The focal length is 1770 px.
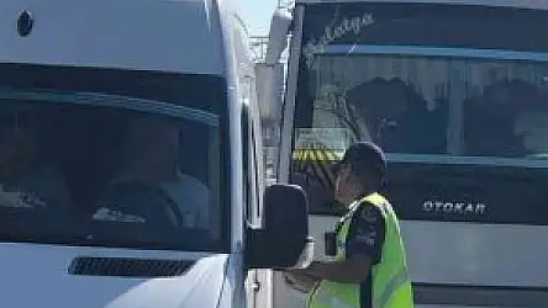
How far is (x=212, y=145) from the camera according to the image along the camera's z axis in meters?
7.09

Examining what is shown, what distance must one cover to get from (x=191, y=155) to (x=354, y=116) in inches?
182

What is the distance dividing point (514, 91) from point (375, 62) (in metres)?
0.93

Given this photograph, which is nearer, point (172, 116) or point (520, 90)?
point (172, 116)

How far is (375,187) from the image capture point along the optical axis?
7.84m

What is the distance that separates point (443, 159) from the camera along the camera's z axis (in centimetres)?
1144

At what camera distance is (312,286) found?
26.3 ft

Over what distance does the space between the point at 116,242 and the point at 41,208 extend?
337mm

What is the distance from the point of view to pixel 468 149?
11.5 meters

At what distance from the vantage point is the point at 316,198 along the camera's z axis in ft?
37.0

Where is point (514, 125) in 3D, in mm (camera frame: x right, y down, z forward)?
(1567, -189, 11534)

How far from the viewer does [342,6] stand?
1176 centimetres

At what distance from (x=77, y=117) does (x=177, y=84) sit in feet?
1.43

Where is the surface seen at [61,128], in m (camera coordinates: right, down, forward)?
(-0.84, -0.10, 7.03)

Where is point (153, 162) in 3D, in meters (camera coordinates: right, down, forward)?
(-0.47, 0.03, 6.98)

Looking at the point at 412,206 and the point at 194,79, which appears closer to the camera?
the point at 194,79

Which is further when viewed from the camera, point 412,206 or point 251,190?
point 412,206

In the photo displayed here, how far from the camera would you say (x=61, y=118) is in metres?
7.04

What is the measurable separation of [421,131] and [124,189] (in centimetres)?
490

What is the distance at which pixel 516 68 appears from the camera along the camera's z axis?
11673mm

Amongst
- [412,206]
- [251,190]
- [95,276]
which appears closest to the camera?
[95,276]

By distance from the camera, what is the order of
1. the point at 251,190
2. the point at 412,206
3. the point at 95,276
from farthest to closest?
the point at 412,206
the point at 251,190
the point at 95,276

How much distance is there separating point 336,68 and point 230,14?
4019mm
